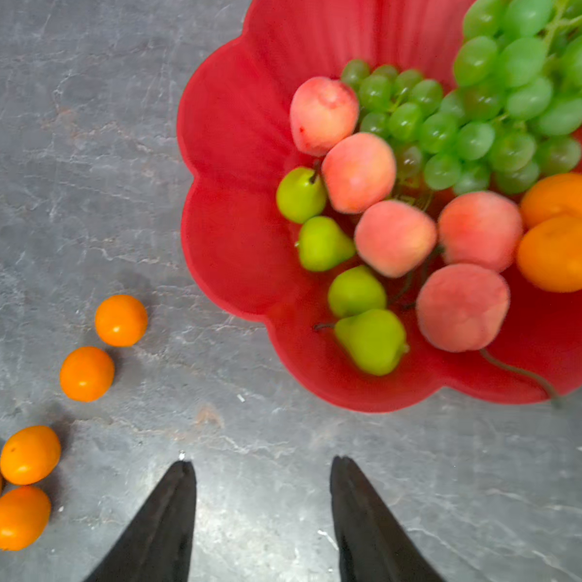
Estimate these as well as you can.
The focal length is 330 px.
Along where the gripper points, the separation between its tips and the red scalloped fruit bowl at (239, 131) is 17 cm.
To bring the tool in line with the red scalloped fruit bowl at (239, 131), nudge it left.
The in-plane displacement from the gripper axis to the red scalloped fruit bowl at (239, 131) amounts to 2 cm left and 8 cm up.
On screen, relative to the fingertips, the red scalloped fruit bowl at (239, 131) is higher.
